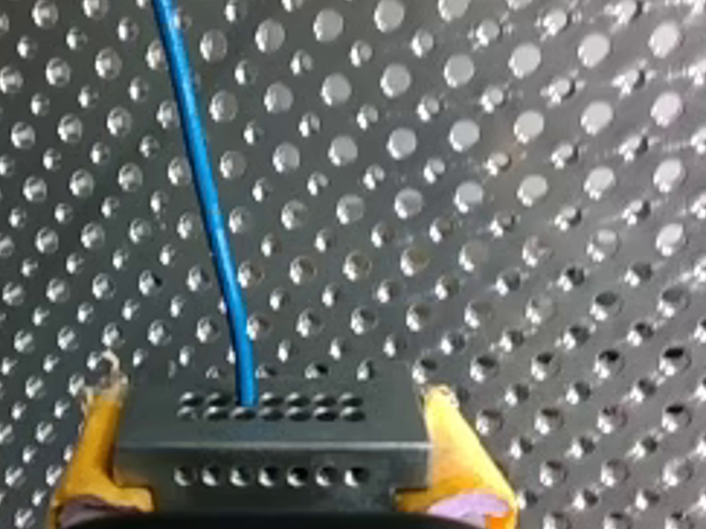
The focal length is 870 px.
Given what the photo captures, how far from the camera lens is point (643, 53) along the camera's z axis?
0.910 ft

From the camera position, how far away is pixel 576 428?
31.2 centimetres

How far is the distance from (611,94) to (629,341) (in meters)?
0.081

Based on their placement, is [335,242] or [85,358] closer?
[335,242]

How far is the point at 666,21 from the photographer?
0.274 meters

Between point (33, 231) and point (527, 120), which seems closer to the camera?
point (527, 120)

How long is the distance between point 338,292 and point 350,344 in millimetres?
20

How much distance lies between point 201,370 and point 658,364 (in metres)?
0.161

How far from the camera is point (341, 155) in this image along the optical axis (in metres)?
0.302

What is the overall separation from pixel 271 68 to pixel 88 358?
0.136m

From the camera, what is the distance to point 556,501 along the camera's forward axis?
1.051ft

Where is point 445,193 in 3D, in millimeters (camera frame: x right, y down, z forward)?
(31, -24, 298)

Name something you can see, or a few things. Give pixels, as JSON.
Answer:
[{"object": "blue cable", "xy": [210, 222]}]

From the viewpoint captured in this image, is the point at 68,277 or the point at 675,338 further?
the point at 68,277

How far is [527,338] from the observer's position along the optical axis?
30.6cm

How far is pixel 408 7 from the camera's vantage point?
285mm

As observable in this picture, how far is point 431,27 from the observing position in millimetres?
285

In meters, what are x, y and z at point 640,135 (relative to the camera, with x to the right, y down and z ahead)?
(0.088, -0.039, 0.284)
